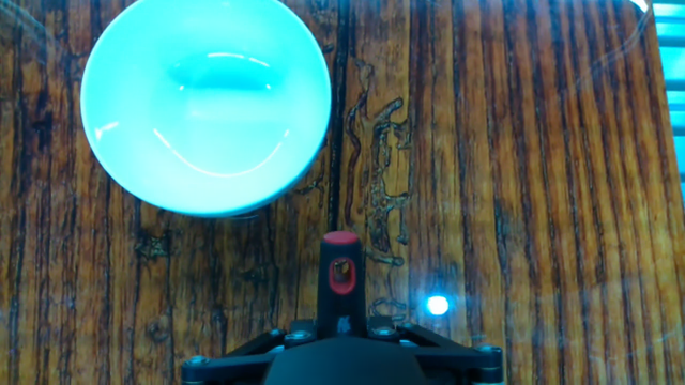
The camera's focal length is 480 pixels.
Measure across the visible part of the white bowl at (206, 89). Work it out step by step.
True span ≈ 15.4 cm
Edge pixels: (81, 108), (330, 108)
Span in pixels = 330 - 81 = 249 px
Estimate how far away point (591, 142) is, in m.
0.399
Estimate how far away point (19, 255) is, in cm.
35.1
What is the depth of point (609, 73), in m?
0.410
